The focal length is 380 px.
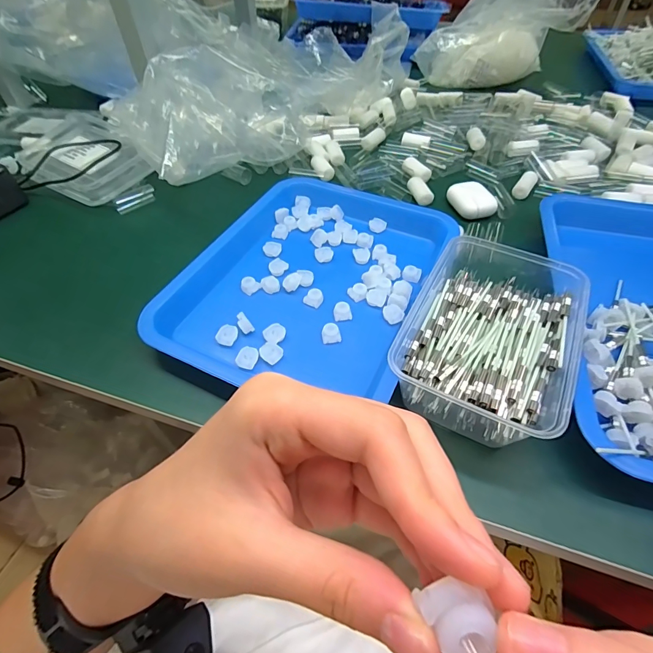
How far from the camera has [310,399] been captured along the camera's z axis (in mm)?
112

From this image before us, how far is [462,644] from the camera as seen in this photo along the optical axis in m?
0.083

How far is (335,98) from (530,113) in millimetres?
327

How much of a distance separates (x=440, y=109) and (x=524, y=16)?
0.162 meters

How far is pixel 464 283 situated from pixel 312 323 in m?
0.141

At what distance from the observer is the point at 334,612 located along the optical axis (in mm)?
96

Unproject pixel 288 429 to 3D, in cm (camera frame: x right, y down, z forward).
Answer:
(-1.1, 3.0, 11.2)

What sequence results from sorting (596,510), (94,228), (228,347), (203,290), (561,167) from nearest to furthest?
1. (596,510)
2. (228,347)
3. (203,290)
4. (94,228)
5. (561,167)

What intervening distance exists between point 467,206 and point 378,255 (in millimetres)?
138

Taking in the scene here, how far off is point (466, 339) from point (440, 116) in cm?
48.7

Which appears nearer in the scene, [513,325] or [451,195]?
[513,325]

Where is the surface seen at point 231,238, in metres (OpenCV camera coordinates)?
(-0.101, -0.094, 0.405)

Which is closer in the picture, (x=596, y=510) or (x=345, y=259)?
(x=596, y=510)

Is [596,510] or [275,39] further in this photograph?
[275,39]

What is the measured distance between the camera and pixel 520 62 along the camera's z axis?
0.698 m

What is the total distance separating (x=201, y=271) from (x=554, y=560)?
52.3 cm

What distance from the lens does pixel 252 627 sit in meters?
0.340

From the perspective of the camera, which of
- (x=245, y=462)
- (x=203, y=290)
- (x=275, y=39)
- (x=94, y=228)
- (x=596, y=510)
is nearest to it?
(x=245, y=462)

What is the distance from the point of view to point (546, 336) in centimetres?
28.4

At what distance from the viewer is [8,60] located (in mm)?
645

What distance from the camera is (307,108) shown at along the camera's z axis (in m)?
0.585

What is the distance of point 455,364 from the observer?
29.0cm

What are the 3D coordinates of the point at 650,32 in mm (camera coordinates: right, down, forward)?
(639, -581, 750)
